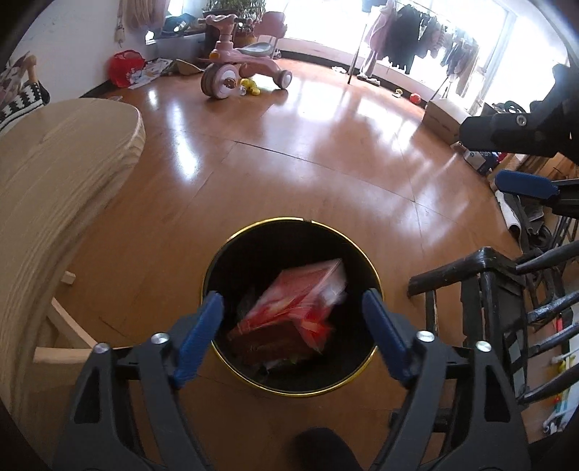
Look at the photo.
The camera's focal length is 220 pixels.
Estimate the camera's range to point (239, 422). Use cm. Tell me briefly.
It's roughly 33.3cm from the lens.
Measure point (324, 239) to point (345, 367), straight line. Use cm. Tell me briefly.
Estimated: 19.8cm.
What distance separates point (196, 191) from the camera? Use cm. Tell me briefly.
Close to 66.0cm.
